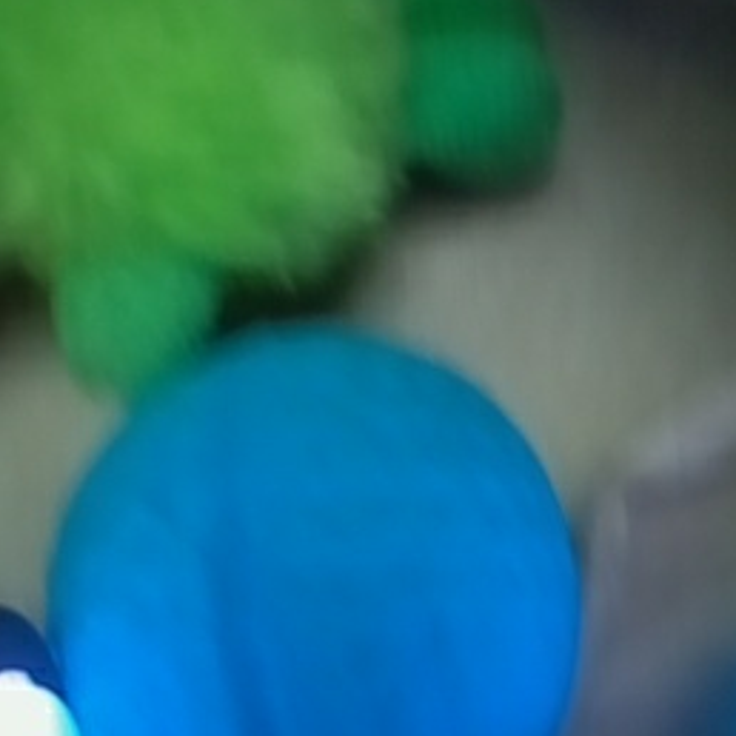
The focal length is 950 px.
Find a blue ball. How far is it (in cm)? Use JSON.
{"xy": [315, 589], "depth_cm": 5.8}
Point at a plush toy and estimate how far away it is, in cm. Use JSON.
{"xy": [121, 38], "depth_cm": 6.3}
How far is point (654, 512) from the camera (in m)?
0.086
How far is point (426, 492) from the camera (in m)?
0.061
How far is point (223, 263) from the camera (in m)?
0.069
